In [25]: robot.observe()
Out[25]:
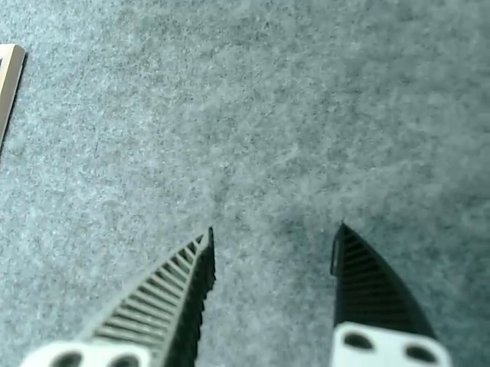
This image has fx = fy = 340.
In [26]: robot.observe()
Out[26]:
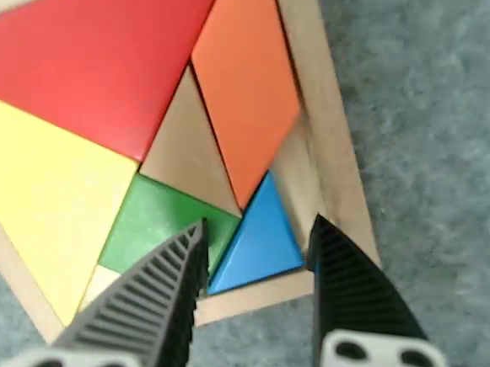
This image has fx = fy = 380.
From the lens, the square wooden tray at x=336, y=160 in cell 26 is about 119 mm away.
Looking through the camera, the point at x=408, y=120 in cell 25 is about 136 mm away.
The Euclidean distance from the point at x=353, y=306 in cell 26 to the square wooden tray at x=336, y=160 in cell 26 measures 48 mm.
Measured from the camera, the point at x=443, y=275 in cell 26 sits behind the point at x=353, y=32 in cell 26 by 29 mm.
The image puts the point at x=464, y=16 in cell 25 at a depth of 133 mm.
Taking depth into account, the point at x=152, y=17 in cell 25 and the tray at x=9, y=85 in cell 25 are 118 mm apart.
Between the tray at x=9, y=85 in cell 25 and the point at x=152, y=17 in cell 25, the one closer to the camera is the point at x=152, y=17 in cell 25.
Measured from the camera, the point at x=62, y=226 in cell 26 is 130 mm away.
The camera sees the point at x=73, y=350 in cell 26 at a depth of 75 mm.
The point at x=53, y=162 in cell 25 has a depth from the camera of 218 mm.
